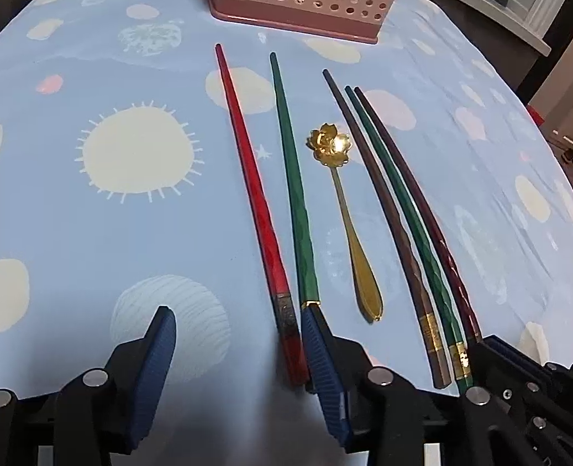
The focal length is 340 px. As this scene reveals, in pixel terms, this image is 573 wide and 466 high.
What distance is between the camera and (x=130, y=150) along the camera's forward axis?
0.533 ft

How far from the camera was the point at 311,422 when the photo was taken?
125 mm

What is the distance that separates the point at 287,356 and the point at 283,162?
0.11m

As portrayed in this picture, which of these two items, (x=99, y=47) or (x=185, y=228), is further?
(x=99, y=47)

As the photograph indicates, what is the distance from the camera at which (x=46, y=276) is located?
118 millimetres

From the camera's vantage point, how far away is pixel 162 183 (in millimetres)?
159

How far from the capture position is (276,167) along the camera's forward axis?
0.609ft

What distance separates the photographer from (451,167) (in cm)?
24.2

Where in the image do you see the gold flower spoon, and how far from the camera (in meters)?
[348,218], 0.184 meters

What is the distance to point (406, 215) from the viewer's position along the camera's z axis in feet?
0.65

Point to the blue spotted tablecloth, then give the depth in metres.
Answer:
(26, 173), 0.136 metres

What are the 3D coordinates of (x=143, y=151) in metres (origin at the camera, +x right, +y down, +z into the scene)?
(-0.075, -0.043, 0.165)

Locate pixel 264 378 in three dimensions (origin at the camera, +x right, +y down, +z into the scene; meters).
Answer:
(-0.007, 0.059, 0.129)

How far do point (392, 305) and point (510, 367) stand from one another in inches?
2.96

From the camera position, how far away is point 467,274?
0.630 ft

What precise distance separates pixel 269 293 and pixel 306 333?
0.03 metres

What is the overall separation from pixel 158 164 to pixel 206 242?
2.00 inches

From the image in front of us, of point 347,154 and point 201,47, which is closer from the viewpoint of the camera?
point 347,154

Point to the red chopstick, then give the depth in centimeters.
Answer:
[255,207], 16.7 centimeters

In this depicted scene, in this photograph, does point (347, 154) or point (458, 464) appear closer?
point (458, 464)
